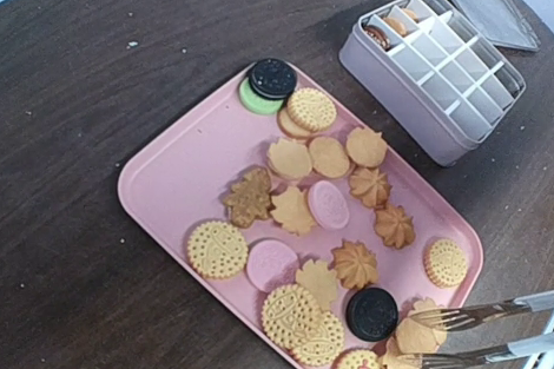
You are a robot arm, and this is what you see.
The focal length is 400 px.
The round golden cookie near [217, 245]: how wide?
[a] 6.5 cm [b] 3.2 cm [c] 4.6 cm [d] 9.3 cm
c
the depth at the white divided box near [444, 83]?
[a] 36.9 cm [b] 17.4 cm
a
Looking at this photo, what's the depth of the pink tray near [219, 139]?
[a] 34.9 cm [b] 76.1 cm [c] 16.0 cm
a
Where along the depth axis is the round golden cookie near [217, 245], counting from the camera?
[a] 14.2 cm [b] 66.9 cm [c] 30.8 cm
c
